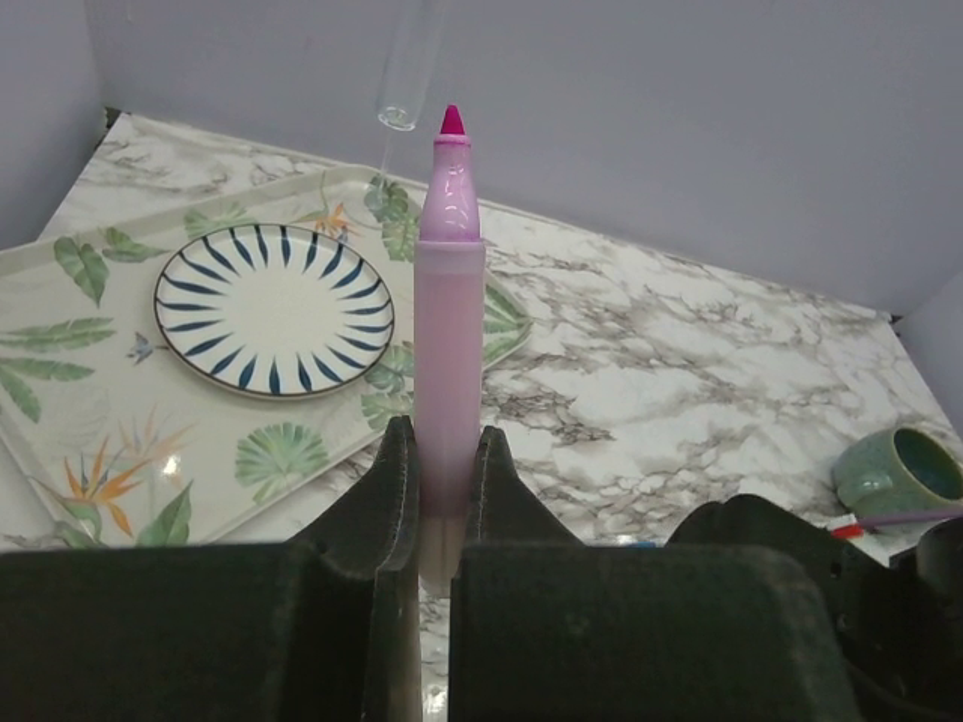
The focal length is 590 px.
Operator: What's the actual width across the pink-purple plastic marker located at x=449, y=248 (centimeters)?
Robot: roughly 1.4 centimeters
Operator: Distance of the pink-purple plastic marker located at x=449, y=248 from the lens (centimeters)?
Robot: Estimated at 11.5 centimeters.
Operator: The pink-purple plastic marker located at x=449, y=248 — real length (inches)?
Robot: About 4.0 inches, I think.
